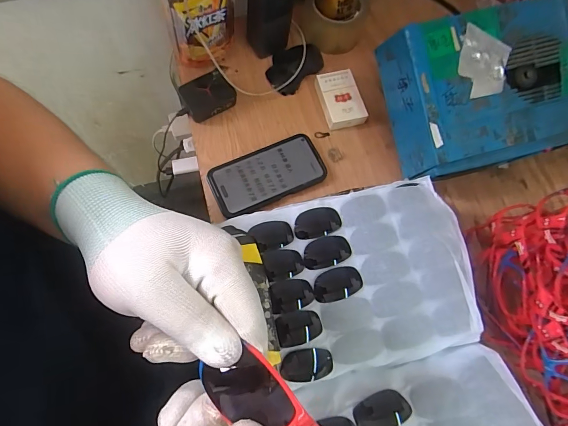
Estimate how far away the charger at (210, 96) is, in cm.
55.2
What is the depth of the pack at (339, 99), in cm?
55.7
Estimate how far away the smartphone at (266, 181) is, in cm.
52.2
